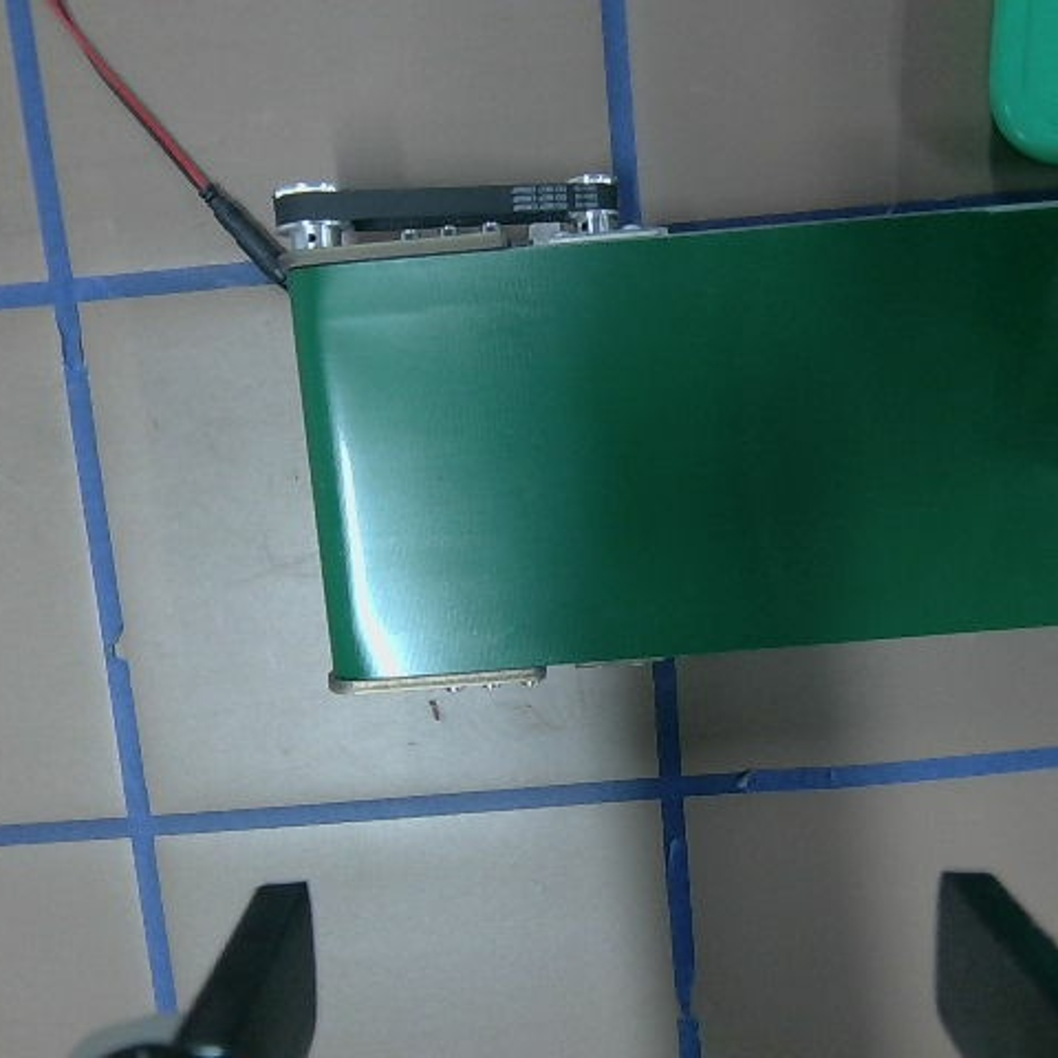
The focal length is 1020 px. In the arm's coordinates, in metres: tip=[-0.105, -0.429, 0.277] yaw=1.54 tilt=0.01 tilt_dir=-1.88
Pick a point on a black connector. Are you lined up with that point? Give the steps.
Black connector: at (250, 232)
Going straight down, the gripper lands at: (582, 627)
Gap right in the image ~ -0.131 m
Gap up in the image ~ 0.155 m
Image right, in the arm's axes = (cos(yaw), sin(yaw)) = (cos(1.54), sin(1.54)) = (0.031, 1.000)
Image up, in the arm's axes = (-sin(yaw), cos(yaw)) = (-1.000, 0.031)
Move = gap right * image right + gap up * image up = -0.131 * (0.031, 1.000) + 0.155 * (-1.000, 0.031) = (-0.159, -0.126) m
Target = tip + move = (-0.105, -0.429) + (-0.159, -0.126) = (-0.264, -0.555) m
Distance to move = sqrt((-0.159)**2 + (-0.126)**2) = 0.203 m
Lined up (within 0.02 m)? 0.203 >= 0.02, so no
